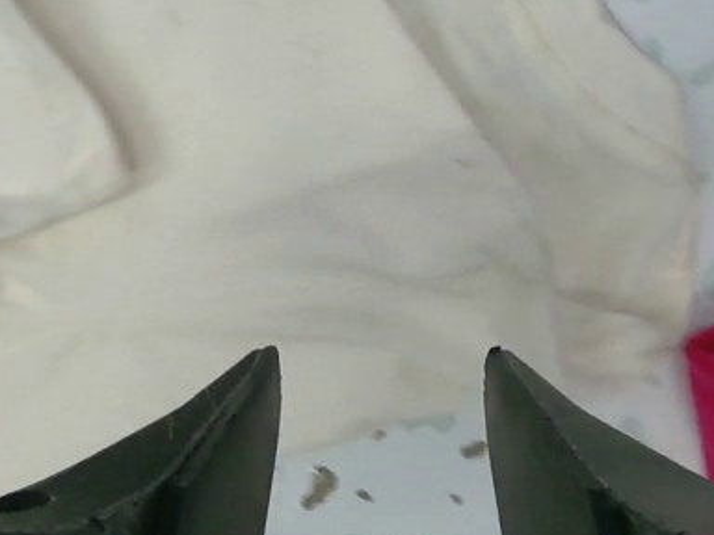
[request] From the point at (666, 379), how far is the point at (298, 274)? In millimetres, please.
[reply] About 136 mm.
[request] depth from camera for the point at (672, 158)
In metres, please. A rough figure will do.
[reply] About 0.24 m.
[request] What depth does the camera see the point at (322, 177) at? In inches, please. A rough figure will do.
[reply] About 10 in.
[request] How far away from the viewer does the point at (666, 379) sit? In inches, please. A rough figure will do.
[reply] About 10 in.
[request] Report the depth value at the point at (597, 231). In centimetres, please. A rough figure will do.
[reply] About 25 cm.
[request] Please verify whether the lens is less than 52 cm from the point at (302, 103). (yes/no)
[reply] Yes.
